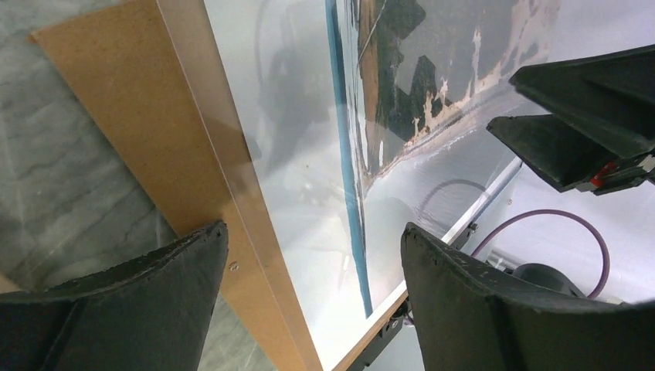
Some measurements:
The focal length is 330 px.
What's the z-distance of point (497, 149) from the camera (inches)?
~16.0 in
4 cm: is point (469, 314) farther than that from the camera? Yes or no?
yes
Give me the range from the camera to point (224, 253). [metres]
~0.142 m
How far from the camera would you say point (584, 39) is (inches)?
~16.2 in
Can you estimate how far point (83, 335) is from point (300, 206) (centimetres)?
~12.6 cm
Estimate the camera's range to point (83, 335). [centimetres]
~6.1 cm
